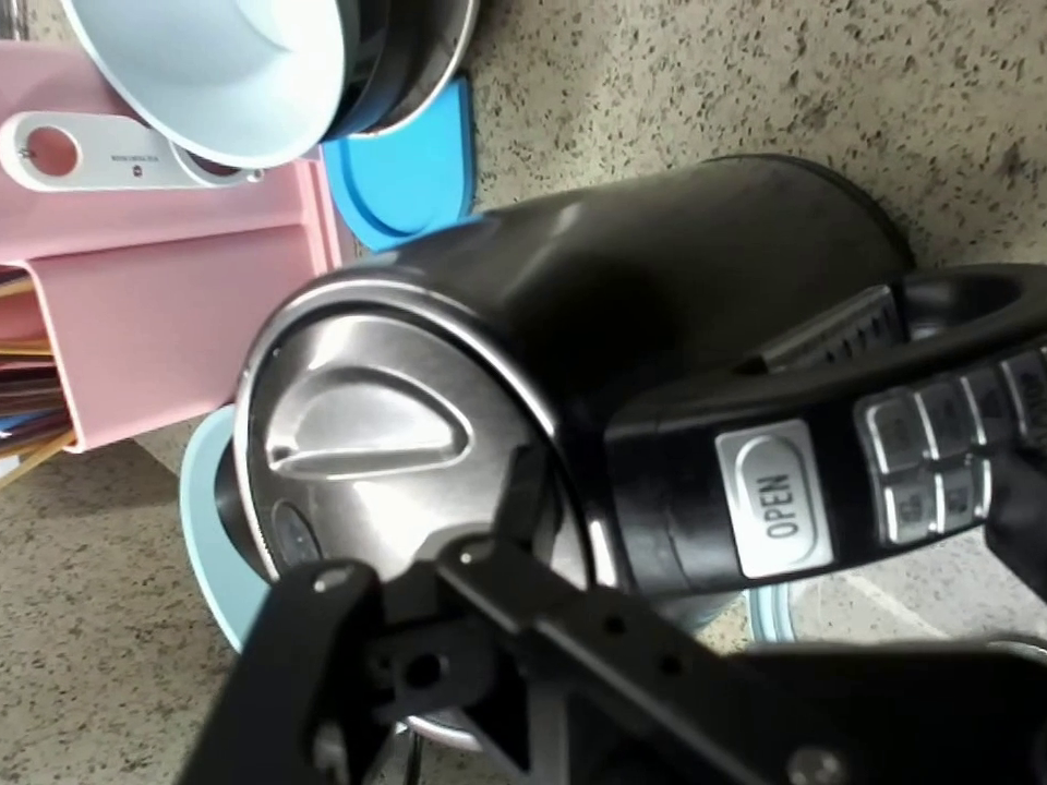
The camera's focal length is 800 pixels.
1. Please state how far the silver button @ x=891, y=415 has to travel left/right, up/down and forward/back, in directions relative to the camera, to get to the round lid @ x=387, y=426. (Unit: millimetres) Count right and down and forward as positive.
[-102, 3, 33]
2. To be at the handle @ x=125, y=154, must the silver button go farther from the camera or closer to it?
farther
3. to bring the kettle to the handle, closer to camera or farther from camera?
farther
4. If the robot picked up the handle, which way would it have to carry it in the image to reach the silver button, down or up?
down
5. If the robot picked up the kettle, which horizontal direction would it need to carry it to reach the handle?
left
6. In the image, should the kettle move up or down to reach the handle?
up
